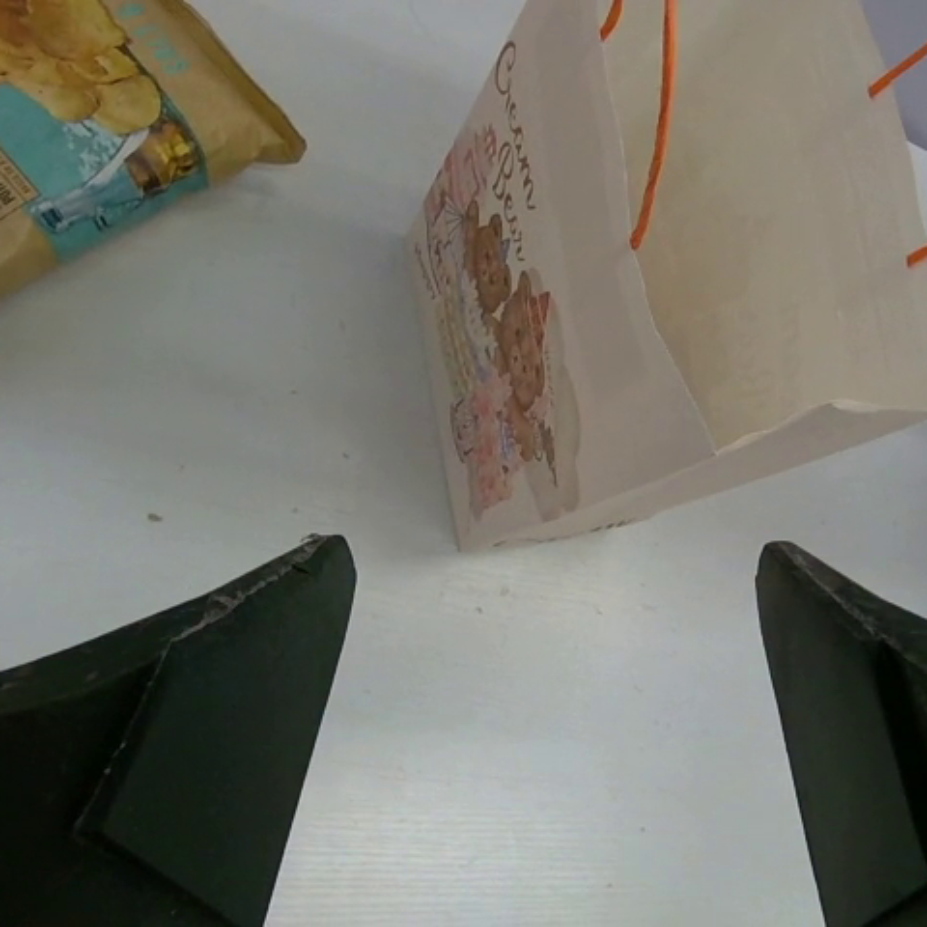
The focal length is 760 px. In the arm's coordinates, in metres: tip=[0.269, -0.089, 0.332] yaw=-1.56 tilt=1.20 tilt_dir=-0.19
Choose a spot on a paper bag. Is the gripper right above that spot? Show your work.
Paper bag: pixel (748, 290)
Going straight down, the gripper lands at: (317, 634)
Offset right in the image ~ 0.166 m
Offset up in the image ~ 0.164 m
Image right, in the arm's axes = (cos(yaw), sin(yaw)) = (cos(-1.56), sin(-1.56)) = (0.011, -1.000)
Image up, in the arm's axes = (-sin(yaw), cos(yaw)) = (1.000, 0.011)
Move = offset right * image right + offset up * image up = 0.166 * (0.011, -1.000) + 0.164 * (1.000, 0.011) = (0.166, -0.164) m
Goal = tip + move = (0.269, -0.089) + (0.166, -0.164) = (0.435, -0.253) m
Length of the move = sqrt(0.166**2 + (-0.164)**2) = 0.233 m
Lined up (within 0.02 m)? 0.233 >= 0.02, so no
